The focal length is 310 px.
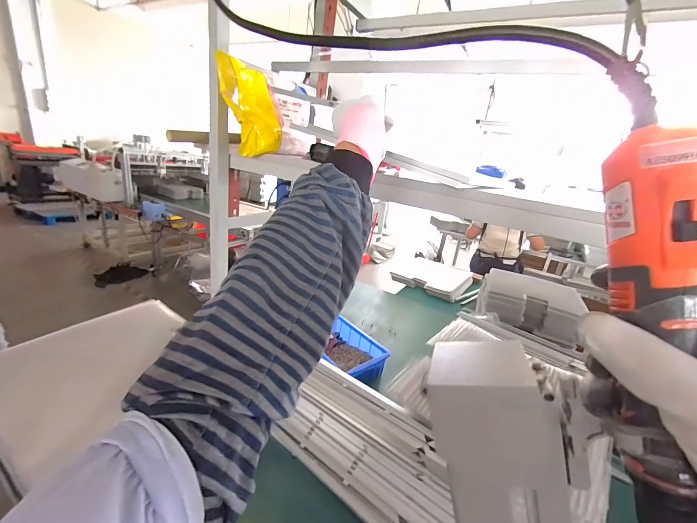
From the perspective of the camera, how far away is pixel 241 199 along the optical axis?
2.518 feet

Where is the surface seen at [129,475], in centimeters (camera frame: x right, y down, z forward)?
(-10.2, 10.0, 14.3)

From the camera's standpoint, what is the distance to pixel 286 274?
23.8 cm

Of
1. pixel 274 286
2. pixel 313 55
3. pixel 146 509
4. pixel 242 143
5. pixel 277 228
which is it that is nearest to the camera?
pixel 146 509

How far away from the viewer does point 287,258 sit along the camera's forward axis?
24.6 cm

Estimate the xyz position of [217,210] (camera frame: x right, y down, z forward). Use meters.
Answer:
(-0.312, -0.121, 0.730)

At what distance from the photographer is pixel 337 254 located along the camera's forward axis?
0.263m

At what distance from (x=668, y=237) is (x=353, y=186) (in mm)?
219

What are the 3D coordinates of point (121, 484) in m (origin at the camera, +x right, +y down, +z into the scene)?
(-0.103, 0.101, 0.139)

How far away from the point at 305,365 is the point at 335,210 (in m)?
0.135

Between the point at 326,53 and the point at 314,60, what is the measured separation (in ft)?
0.138

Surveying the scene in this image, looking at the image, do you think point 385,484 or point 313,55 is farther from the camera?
point 313,55

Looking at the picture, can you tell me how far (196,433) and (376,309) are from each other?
1129 mm

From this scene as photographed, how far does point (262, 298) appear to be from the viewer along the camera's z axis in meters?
0.222

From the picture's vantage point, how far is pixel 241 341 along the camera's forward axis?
20.0 centimetres

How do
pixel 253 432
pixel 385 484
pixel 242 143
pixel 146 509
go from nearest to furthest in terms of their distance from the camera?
pixel 146 509 → pixel 253 432 → pixel 385 484 → pixel 242 143

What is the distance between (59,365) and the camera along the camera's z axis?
66.0cm

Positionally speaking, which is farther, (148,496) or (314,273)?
(314,273)

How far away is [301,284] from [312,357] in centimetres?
5.6

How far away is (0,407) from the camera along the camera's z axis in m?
0.589

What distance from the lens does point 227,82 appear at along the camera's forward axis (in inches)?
23.72

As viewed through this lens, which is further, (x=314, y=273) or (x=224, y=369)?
(x=314, y=273)

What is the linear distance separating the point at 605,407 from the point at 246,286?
0.227 m
